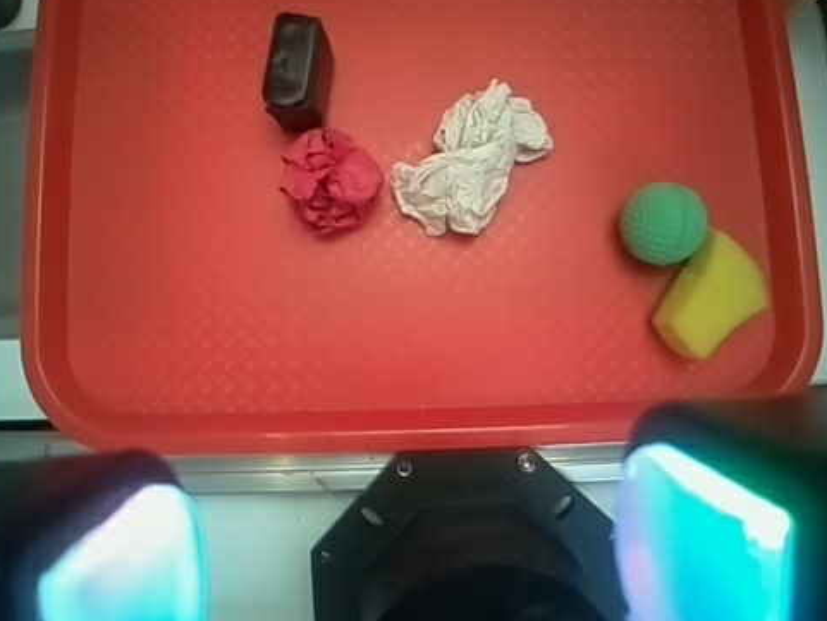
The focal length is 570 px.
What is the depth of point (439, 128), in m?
0.290
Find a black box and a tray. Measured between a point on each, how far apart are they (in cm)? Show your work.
Black box: pixel (300, 62), depth: about 27.4 cm
Tray: pixel (413, 365), depth: about 29.5 cm
Offset in the image plane: about 16.0 cm
Depth offset = 29.5 - 27.4 = 2.1 cm
Straight-line distance = sqrt(offset in the image plane^2 + depth offset^2) = sqrt(16.0^2 + 2.1^2) = 16.1 cm
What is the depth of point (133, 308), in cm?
29.7
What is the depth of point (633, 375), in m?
0.295
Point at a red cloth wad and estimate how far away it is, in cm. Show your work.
Location: (329, 183)
Edge pixels: (291, 143), (365, 217)
Apparent size = sqrt((365 - 291)^2 + (217 - 143)^2) = 105 px
Physical size: about 5.2 cm
Depth = focal length * physical size / apparent size = 570 * 5.2 / 105 = 28.2 cm
